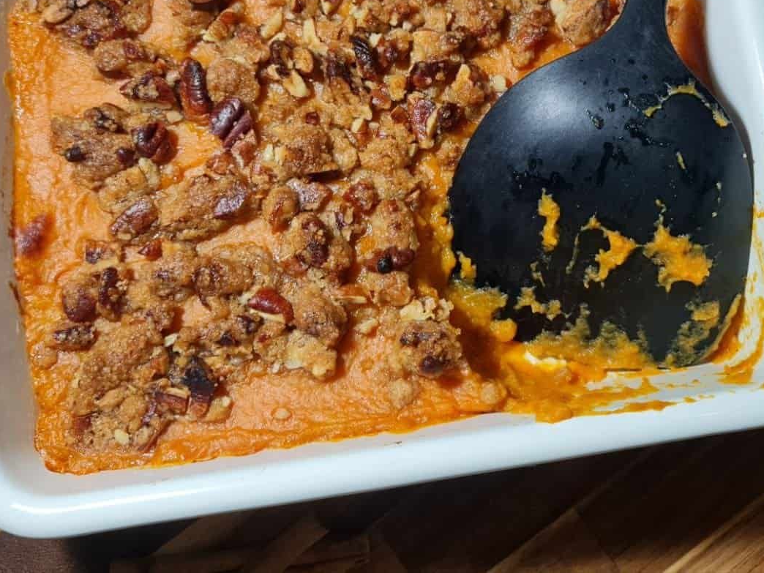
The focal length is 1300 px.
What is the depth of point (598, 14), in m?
0.47
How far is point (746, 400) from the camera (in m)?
0.43
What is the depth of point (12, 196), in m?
0.47
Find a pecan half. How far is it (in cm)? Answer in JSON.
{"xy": [194, 91], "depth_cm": 46.5}
